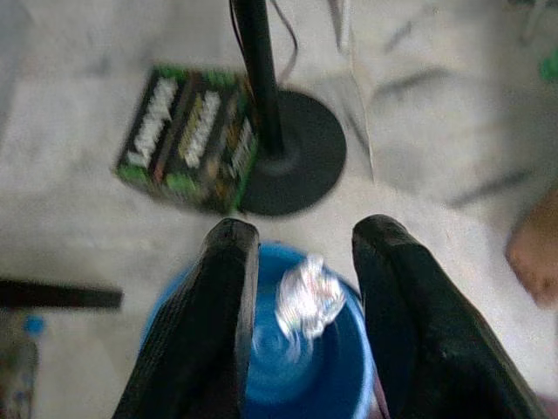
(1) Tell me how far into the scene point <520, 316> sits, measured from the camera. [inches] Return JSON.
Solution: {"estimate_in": 23.7}
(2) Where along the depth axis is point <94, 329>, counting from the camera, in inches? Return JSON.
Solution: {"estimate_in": 26.0}
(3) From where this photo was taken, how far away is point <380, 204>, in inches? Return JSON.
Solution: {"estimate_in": 26.6}
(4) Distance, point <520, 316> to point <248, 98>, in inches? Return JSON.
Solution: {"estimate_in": 23.5}
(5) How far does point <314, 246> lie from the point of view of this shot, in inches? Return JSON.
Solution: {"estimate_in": 26.2}
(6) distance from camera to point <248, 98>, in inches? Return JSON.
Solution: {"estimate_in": 23.9}
